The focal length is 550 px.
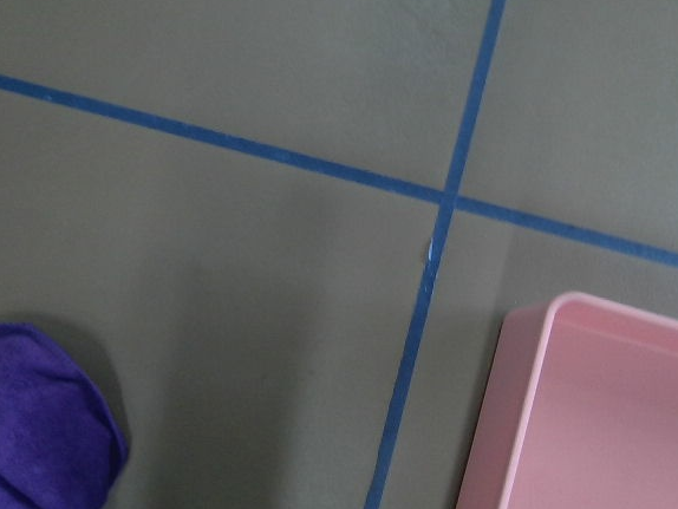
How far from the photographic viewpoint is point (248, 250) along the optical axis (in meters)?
0.38

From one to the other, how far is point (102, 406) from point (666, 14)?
481mm

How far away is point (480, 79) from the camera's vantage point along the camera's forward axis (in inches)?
15.28

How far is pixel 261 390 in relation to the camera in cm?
37.8

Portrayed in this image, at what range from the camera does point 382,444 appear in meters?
0.37

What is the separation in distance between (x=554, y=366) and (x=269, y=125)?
0.852ft

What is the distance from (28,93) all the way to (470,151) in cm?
31.4

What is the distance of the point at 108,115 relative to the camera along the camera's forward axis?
1.277 feet

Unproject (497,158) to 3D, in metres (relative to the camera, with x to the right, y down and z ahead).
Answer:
(0.113, -0.068, 0.385)

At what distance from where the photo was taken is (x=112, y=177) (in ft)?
1.27

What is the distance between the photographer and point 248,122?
1.273ft

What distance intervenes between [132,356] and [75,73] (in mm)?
203

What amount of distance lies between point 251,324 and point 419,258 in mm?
126

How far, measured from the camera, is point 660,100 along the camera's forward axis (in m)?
0.39

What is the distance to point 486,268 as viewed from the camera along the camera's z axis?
380 mm

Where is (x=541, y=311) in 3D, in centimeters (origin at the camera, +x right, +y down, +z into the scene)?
(10.8, 3.0, 28.9)

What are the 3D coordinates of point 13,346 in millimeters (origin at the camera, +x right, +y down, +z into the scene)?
(-210, 60, 359)

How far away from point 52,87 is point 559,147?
1.185 feet
